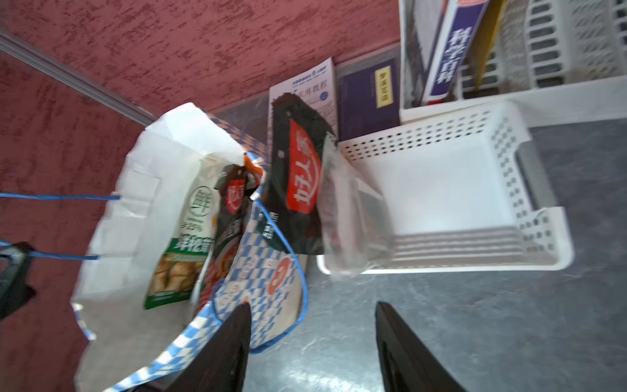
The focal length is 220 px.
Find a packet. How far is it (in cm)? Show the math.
Position in the image: (298, 176)
Edge pixels: (292, 247), (303, 101)
Size in the image = sqrt((303 - 292)^2 + (247 - 101)^2) = 146 px
Physical size ≈ 16.9 cm
Distance = focal length * physical size / size in the image = 220 * 16.9 / 146 = 25.5 cm
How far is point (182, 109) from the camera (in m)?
0.276
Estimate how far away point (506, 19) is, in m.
0.366
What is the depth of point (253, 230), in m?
0.236
